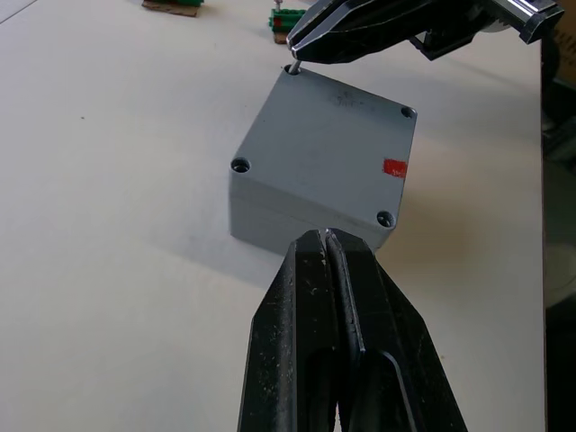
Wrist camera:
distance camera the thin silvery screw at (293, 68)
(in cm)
17.0 cm
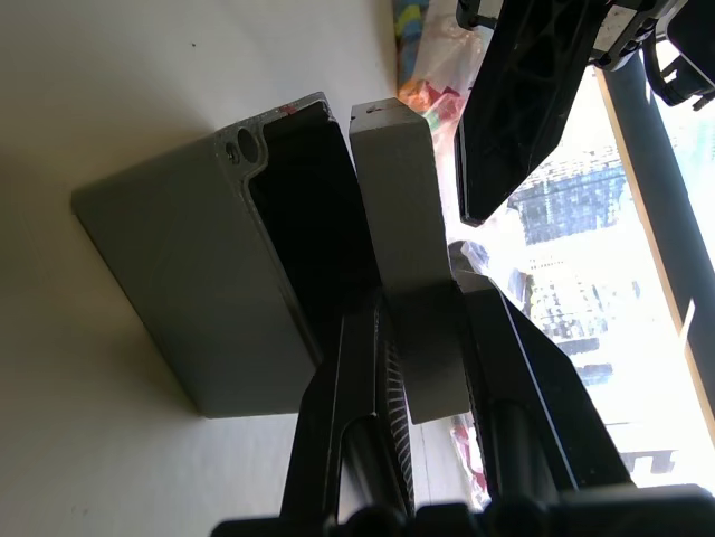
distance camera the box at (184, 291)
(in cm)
10.2 cm
